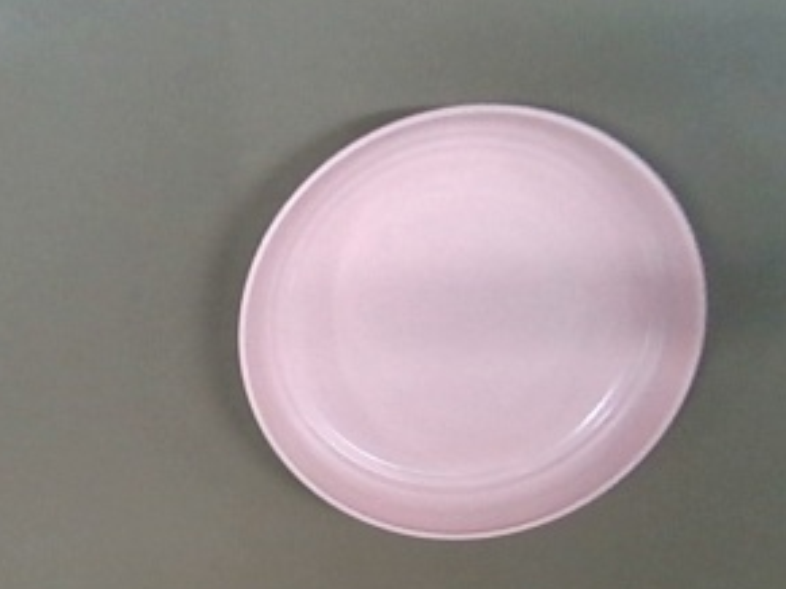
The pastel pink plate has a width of 200 mm.
